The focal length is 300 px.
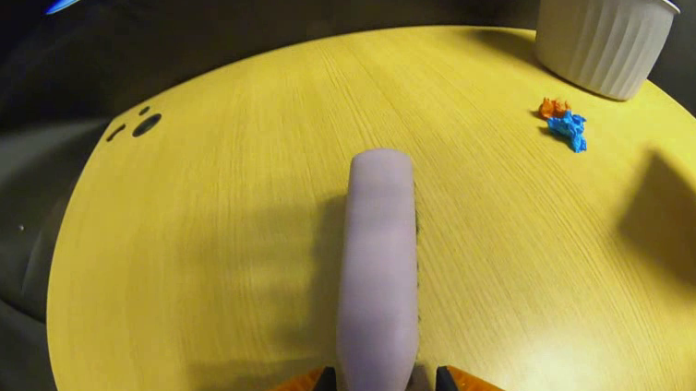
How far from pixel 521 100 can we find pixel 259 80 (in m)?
0.288

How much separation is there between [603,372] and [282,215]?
0.232m

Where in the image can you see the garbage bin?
(602, 27)

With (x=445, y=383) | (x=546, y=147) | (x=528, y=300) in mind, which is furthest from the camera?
(x=546, y=147)

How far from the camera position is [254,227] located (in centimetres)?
18.7

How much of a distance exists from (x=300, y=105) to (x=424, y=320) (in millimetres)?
233

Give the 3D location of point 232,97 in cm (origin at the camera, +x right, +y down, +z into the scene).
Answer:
(-13.4, -13.3, 30.8)

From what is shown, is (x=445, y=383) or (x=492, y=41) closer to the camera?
(x=445, y=383)

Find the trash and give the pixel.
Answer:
[565, 122]

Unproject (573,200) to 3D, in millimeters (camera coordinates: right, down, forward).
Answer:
(160, -3, 167)

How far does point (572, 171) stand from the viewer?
0.602 feet

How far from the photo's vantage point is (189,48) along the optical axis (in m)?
0.341

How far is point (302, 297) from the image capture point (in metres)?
0.152

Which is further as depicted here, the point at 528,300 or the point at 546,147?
the point at 546,147

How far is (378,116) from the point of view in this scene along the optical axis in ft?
0.795

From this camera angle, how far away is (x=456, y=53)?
31.9 centimetres

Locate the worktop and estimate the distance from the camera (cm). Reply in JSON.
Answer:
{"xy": [233, 207], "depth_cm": 20.1}

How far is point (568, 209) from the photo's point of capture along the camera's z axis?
0.163m

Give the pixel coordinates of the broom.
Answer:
(378,271)

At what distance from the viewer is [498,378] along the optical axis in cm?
10.6

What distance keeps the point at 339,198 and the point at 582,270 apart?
16.6 cm
